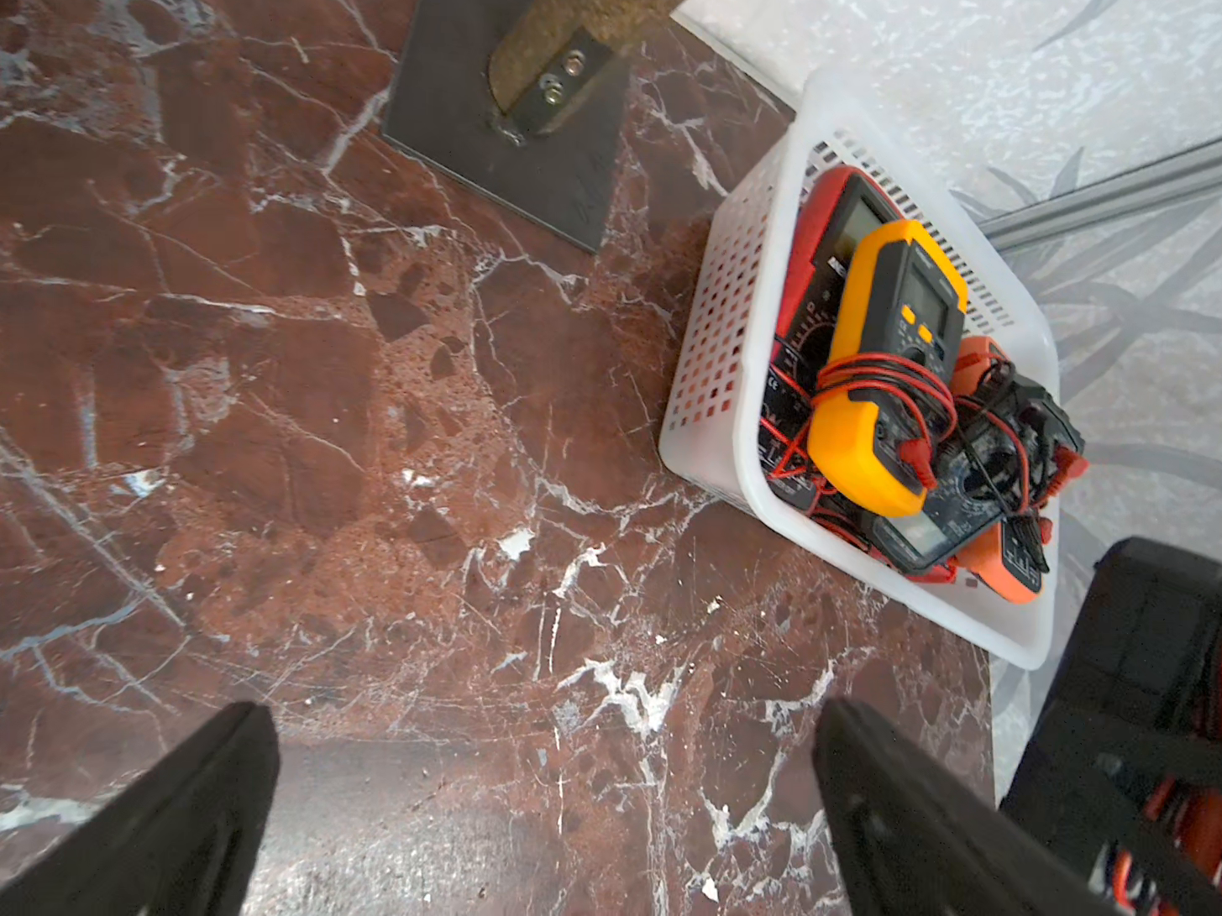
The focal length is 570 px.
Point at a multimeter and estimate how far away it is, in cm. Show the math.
Location: (903, 305)
Edges: (857, 504), (931, 236)
Apparent span = √((931 − 857)² + (504 − 236)²) = 278 px
Real span ≈ 14.7 cm
Depth = focal length × real span / apparent span = 570 × 14.7 / 278 = 30.1 cm
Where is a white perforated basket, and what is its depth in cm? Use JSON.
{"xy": [836, 133], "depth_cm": 36.2}
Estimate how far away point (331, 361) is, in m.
0.268
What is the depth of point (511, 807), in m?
0.291
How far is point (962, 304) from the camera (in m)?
0.322
